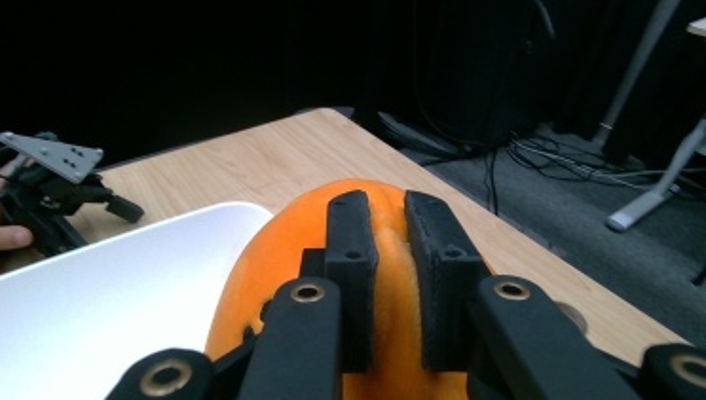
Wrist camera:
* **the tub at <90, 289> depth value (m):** 0.30
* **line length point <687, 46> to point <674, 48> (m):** 0.04
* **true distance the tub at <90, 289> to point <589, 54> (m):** 2.19
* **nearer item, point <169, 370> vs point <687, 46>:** point <169, 370>
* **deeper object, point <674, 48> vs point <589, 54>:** point <589, 54>
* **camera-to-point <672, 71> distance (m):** 1.68
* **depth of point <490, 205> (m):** 1.61
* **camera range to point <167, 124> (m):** 1.44
